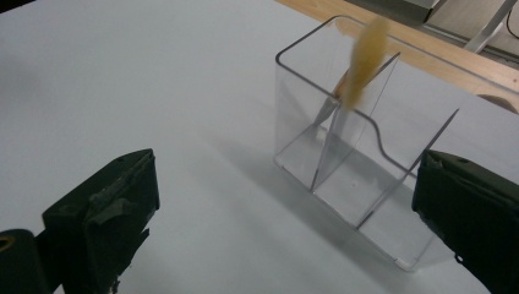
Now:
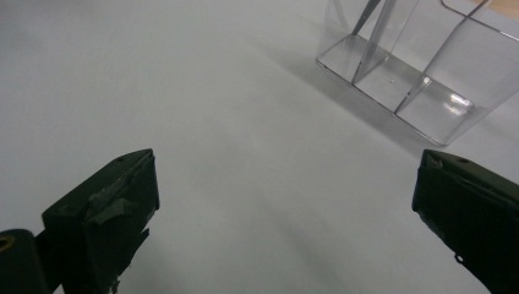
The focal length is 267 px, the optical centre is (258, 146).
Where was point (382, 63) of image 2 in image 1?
[345, 161]
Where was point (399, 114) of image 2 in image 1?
[362, 230]
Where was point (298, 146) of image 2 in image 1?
[248, 276]
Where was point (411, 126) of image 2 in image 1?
[377, 243]
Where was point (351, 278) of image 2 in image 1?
out of view
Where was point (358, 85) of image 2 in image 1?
[317, 192]
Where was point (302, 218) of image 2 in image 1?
out of view
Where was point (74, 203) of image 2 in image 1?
on the gripper
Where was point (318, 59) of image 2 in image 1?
[276, 158]
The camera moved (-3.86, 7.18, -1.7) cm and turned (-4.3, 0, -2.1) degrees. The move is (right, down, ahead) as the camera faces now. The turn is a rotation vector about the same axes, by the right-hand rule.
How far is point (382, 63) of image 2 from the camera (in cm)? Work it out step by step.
Match in image 1: (345, 161)
Lens distortion: small
Corrected for the turn = (345, 161) rotated by (4.3, 0, 2.1) degrees = (345, 144)
Shift in y = 144 − 63 = 81 px
Pixels from centre = 144 − 146 = -2 px
Depth = (focal length × move down − pixels from centre × move ahead) / shift = (267 × 7.18 − (-2) × (-1.7)) / 81 = (1917.06 − 3.4) / 81 = 1913.66 / 81 = 23.6 cm
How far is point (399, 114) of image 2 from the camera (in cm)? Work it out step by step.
Match in image 1: (362, 230)
Lens distortion: small
Corrected for the turn = (362, 230) rotated by (4.3, 0, 2.1) degrees = (357, 212)
Shift in y = 212 − 114 = 98 px
Pixels from centre = 212 − 146 = 66 px
Depth = (focal length × move down − pixels from centre × move ahead) / shift = (267 × 7.18 − 66 × (-1.7)) / 98 = (1917.06 − (-112.2)) / 98 = 2029.26 / 98 = 20.7 cm
